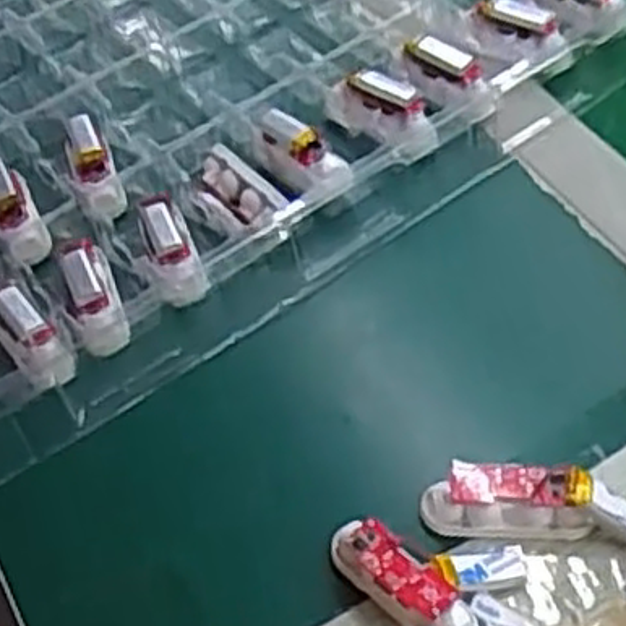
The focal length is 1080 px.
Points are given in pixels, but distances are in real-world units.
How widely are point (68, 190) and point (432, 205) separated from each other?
0.563ft

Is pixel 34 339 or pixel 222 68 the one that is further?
pixel 222 68

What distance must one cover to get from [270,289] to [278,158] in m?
0.068

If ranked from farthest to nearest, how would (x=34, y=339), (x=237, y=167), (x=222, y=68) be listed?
(x=222, y=68) → (x=237, y=167) → (x=34, y=339)

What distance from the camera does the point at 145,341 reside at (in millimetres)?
476

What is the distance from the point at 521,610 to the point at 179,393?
170mm

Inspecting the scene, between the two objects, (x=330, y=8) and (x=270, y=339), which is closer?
(x=270, y=339)

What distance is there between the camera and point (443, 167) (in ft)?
1.744

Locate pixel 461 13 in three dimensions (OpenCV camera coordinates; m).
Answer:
(0.077, -0.158, 0.585)

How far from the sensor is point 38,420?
447 mm

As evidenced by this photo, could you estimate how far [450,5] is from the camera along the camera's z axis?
1.925 ft

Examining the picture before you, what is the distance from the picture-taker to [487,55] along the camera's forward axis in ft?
1.880

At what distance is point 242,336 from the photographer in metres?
0.476

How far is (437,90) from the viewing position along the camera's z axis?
543 millimetres

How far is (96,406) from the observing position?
1.485 ft

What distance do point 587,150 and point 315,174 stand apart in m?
0.146

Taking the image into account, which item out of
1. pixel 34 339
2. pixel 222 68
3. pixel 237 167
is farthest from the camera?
pixel 222 68

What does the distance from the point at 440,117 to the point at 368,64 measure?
0.058 metres

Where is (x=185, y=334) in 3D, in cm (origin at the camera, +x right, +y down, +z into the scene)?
(-5.7, 1.0, 47.6)

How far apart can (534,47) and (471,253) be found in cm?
13.0

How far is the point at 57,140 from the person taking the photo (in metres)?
0.560

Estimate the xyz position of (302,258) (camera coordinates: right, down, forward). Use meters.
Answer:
(-0.005, -0.025, 0.497)
